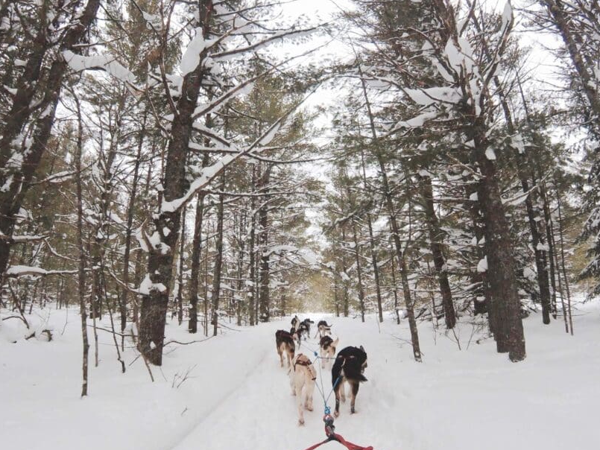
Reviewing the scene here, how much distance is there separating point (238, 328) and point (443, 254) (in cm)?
1100

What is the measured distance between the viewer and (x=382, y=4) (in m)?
9.06

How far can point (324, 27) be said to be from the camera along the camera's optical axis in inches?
287

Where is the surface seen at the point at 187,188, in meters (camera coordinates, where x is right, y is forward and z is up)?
(-2.73, 7.86, 0.89)

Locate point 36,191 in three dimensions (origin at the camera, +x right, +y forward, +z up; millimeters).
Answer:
(-5000, 6105, 653)

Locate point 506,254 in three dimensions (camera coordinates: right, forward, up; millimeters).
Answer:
(4505, 7273, -625)

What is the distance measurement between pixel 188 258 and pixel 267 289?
605 cm

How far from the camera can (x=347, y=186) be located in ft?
32.4

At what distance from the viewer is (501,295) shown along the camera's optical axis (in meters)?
7.30

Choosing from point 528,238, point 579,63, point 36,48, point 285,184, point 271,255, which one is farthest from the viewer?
point 271,255

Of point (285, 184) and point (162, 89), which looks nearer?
point (162, 89)

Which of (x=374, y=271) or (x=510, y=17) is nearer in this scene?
(x=510, y=17)

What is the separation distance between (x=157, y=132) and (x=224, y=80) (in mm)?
2478

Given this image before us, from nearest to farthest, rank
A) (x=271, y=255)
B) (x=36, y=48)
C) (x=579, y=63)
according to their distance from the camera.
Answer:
(x=36, y=48) < (x=579, y=63) < (x=271, y=255)

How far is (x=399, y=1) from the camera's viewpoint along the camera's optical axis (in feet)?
28.8

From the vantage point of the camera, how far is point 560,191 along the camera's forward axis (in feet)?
33.1

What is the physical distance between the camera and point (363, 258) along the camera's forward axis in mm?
23379

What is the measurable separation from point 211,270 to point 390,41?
93.1 ft

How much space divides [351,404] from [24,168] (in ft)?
23.6

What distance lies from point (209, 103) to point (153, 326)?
478cm

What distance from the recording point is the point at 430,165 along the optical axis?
876 cm

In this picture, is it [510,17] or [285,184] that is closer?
[510,17]

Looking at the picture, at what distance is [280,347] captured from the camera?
994 cm
